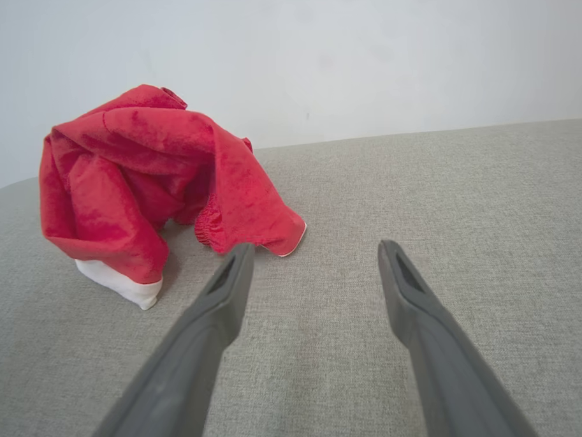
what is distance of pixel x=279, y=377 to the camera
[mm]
~164 millimeters.
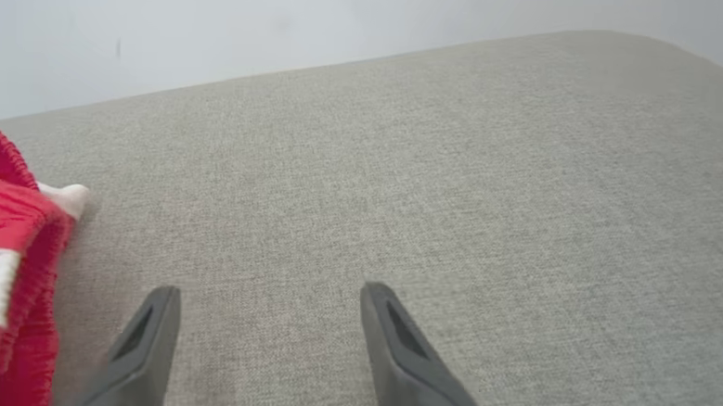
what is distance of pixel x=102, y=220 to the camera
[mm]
~199 millimeters.
